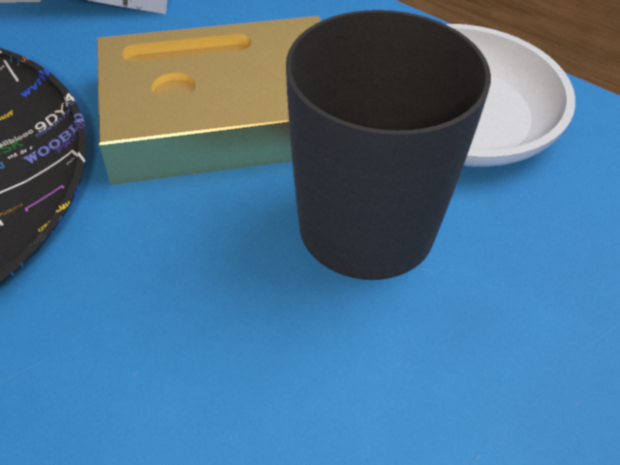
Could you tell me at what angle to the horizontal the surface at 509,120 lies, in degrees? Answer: 0
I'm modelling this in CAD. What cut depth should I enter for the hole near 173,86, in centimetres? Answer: 0.4
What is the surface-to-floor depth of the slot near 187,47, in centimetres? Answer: 0.6
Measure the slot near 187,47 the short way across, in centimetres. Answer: 1.5
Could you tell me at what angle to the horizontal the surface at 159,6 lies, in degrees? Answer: 90
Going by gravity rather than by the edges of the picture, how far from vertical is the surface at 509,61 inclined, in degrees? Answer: 42
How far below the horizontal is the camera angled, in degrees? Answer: 49
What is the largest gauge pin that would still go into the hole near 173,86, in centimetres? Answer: 2.1
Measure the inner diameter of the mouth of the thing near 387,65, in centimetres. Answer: 6.9
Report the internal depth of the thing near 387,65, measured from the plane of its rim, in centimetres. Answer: 7.9
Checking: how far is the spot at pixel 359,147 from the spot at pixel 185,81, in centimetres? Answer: 14.3
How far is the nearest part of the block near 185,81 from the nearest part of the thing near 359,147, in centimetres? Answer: 1.5
